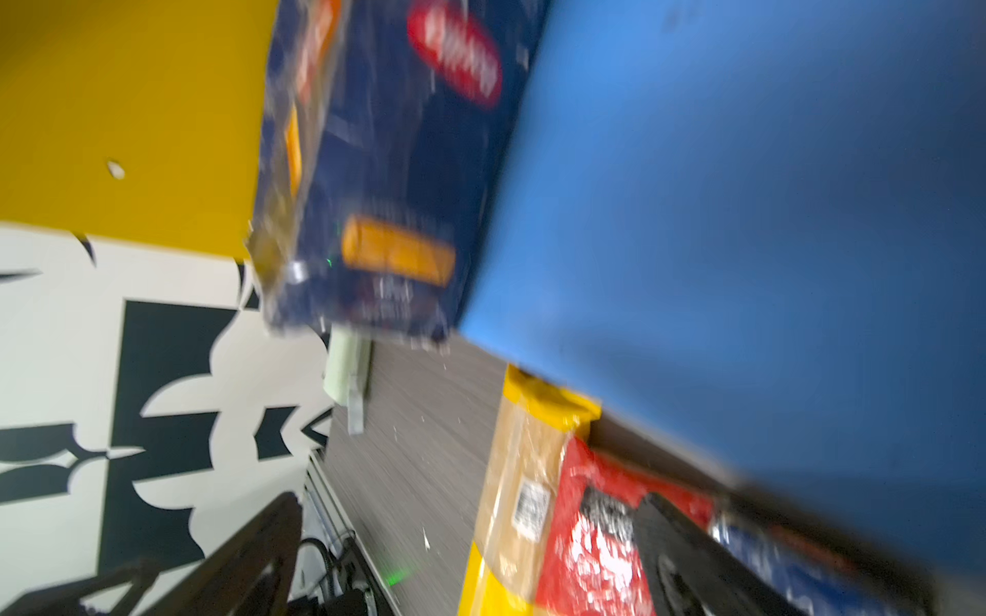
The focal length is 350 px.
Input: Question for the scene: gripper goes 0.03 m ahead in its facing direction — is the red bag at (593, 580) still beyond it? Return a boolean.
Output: true
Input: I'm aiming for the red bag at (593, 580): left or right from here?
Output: right
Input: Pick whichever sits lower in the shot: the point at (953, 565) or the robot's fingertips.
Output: the point at (953, 565)
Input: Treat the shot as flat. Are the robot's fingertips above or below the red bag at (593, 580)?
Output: above
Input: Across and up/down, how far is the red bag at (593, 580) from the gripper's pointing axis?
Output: right 0.077 m; down 0.147 m
